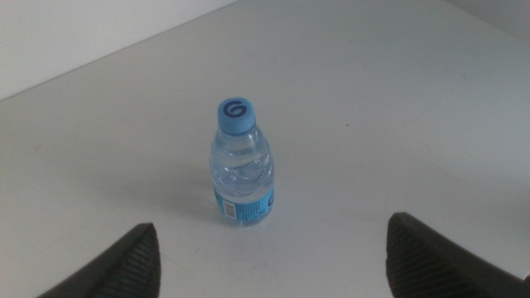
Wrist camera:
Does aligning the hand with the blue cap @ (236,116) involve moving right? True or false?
False.
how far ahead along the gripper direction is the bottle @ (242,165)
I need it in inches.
8.2
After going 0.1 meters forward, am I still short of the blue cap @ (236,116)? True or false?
True.
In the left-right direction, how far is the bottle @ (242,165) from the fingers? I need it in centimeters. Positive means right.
-2.5
